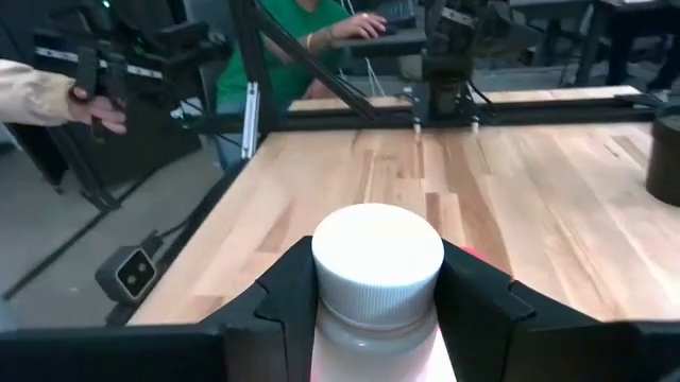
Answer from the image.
Does the white cap at (376, 243) measure less than 65 millimetres from side to side? yes
Is the white cap at (376, 243) or is the green shirt at (301, 21) the farther one from the camera? the green shirt
